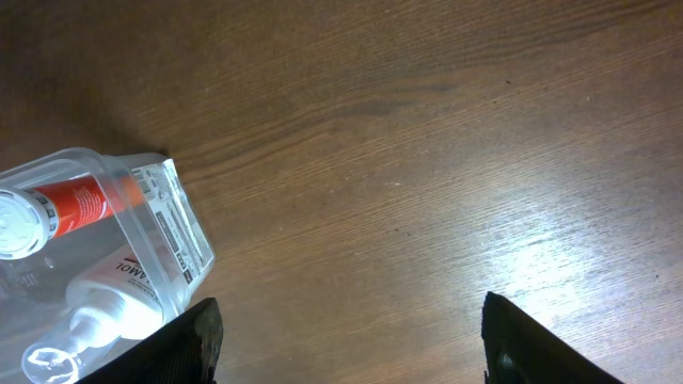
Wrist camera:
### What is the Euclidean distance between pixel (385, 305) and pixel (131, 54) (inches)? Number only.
12.0

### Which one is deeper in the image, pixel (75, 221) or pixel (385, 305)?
pixel (385, 305)

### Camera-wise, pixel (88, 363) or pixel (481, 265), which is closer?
pixel (88, 363)

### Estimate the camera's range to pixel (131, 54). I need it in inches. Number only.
10.9

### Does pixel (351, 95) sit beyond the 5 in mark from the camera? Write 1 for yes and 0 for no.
1

